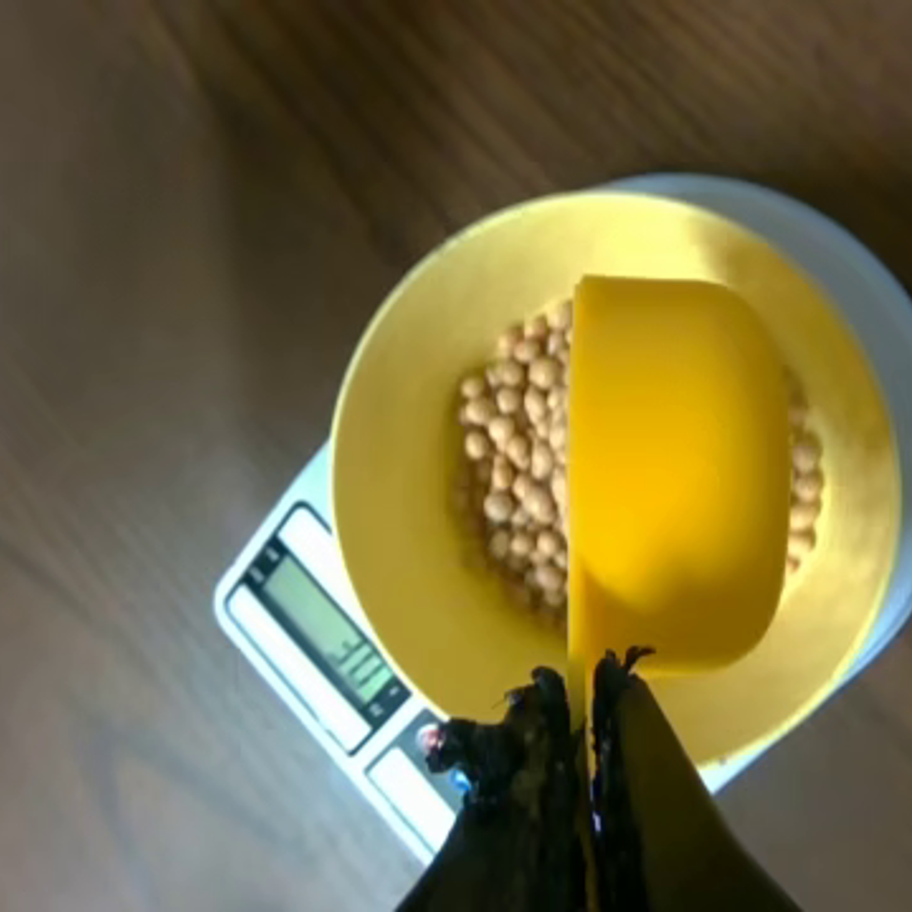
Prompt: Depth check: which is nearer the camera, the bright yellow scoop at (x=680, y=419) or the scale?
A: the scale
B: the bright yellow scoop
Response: B: the bright yellow scoop

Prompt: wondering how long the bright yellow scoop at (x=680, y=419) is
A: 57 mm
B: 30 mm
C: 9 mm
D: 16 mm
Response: A: 57 mm

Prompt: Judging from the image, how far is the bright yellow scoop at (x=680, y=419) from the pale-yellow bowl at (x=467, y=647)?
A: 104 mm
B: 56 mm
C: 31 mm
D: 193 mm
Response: A: 104 mm

